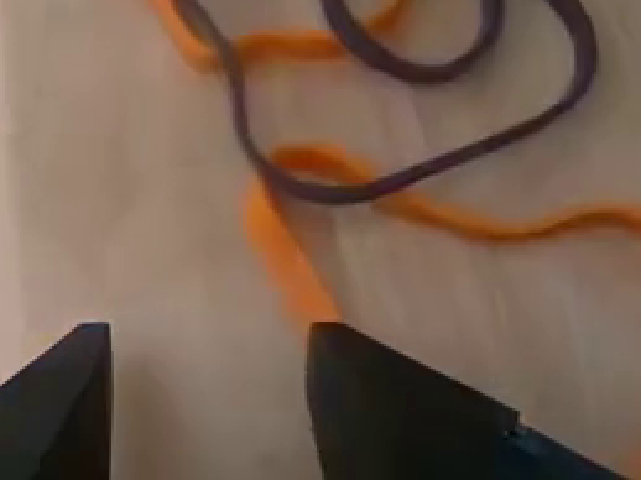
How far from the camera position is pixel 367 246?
0.392ft

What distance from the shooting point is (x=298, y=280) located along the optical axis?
0.384ft

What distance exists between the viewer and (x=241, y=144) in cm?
12.4

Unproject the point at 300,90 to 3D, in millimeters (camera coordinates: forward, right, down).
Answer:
(127, -4, -23)

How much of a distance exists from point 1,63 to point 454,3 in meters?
0.074

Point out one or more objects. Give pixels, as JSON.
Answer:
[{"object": "orange rubber band", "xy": [473, 223]}]

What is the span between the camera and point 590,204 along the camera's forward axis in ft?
0.401

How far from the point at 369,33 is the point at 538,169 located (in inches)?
1.27

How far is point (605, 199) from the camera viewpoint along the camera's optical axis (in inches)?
4.83

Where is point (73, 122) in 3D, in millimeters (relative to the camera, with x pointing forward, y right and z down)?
(125, -40, -19)

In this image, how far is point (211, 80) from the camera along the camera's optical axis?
128 mm

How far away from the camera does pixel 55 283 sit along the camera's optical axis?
11.7cm

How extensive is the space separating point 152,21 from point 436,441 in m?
0.086

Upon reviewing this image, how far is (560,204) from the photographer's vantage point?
12.2cm

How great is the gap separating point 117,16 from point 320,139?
41mm
